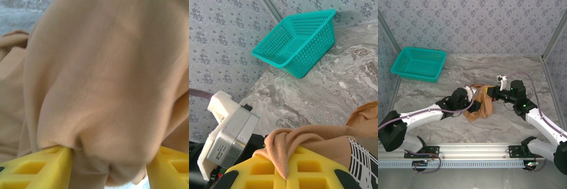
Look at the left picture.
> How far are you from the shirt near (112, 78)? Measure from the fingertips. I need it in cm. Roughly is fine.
5
